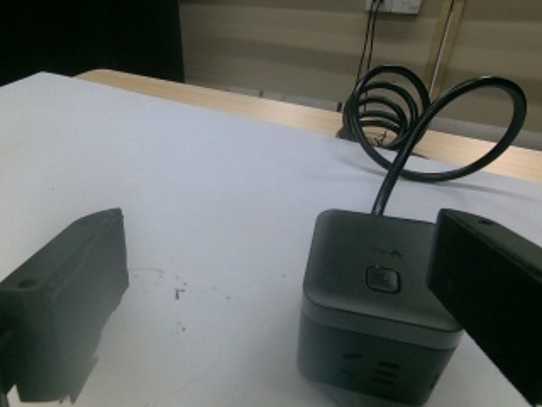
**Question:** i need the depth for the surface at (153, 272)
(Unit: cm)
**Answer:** 22.3cm

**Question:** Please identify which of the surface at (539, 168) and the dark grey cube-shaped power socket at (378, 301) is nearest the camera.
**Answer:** the dark grey cube-shaped power socket at (378, 301)

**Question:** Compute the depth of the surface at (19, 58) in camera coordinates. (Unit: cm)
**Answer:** 83.1cm

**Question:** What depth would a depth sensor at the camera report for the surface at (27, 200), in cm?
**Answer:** 28.2cm

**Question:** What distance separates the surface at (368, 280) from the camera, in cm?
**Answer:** 14.5cm

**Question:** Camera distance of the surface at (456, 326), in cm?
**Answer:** 13.0cm

